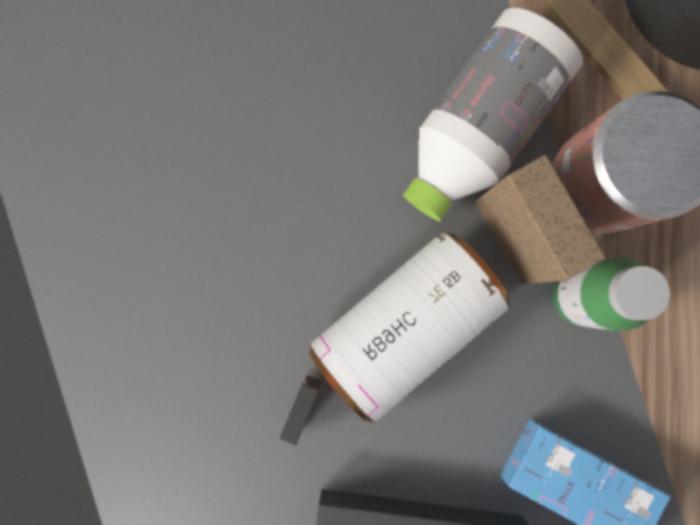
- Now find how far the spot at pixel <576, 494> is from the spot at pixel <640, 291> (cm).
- Approx. 15 cm
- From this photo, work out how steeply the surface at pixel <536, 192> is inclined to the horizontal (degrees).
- Approx. 0 deg
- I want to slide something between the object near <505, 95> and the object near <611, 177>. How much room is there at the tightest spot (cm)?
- Approx. 2 cm
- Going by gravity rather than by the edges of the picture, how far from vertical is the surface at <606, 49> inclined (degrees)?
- Approx. 90 deg
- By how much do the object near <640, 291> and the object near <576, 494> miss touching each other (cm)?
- Approx. 7 cm
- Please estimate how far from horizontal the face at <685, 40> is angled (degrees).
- Approx. 89 deg
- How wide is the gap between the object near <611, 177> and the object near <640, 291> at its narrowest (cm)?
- Approx. 2 cm
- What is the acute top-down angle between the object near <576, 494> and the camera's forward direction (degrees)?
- Approx. 59 deg
